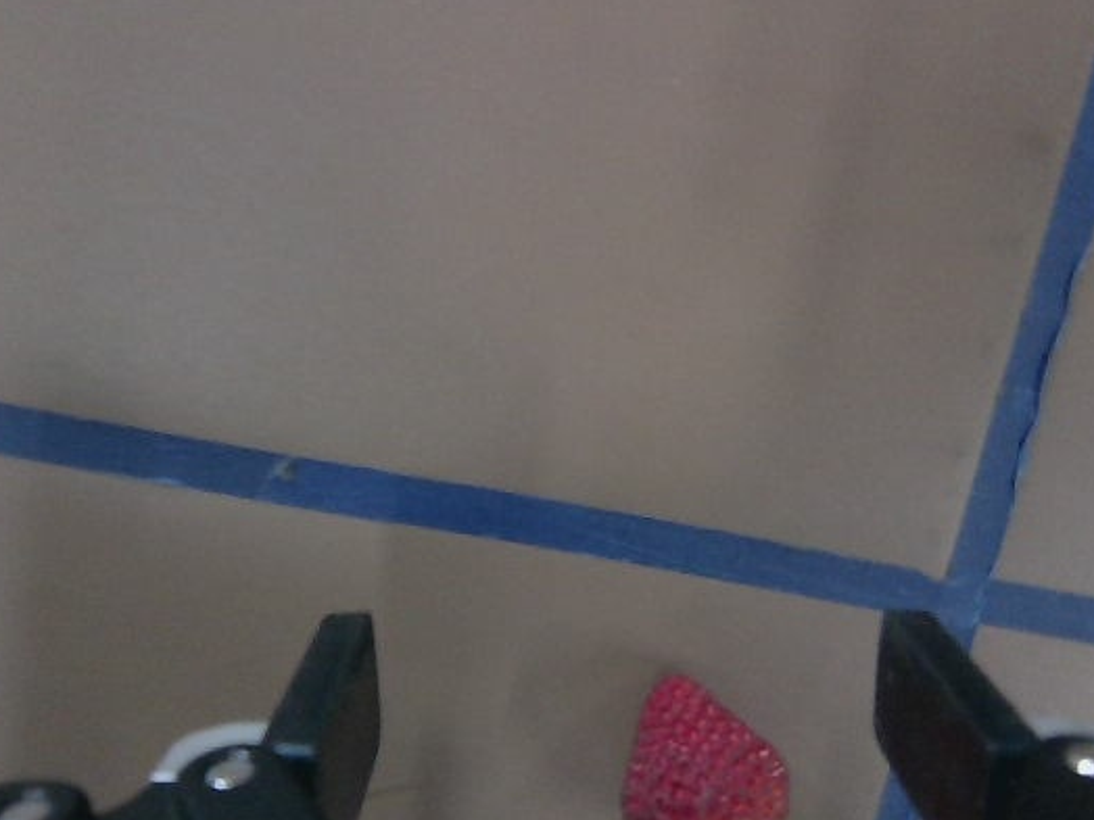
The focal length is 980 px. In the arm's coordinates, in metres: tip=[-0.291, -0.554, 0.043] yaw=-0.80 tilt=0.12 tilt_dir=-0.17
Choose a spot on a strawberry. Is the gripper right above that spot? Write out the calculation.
Strawberry: pixel (708, 781)
Spot straight below the gripper: (599, 592)
Error right in the picture ≈ 0.017 m
Error up in the picture ≈ -0.029 m
Picture right, in the arm's axes = (cos(yaw), sin(yaw)) = (cos(-0.80), sin(-0.80)) = (0.697, -0.717)
Picture up, in the arm's axes = (-sin(yaw), cos(yaw)) = (0.717, 0.697)
Move = error right · picture right + error up · picture up = 0.017 · (0.697, -0.717) + (-0.029) · (0.717, 0.697) = (-0.009, -0.032) m
New position = tip + move = (-0.291, -0.554) + (-0.009, -0.032) = (-0.300, -0.586) m
Distance to move = √((-0.009)² + (-0.032)²) = 0.033 m
Lined up (within 0.02 m)? 0.033 ≥ 0.02, so no
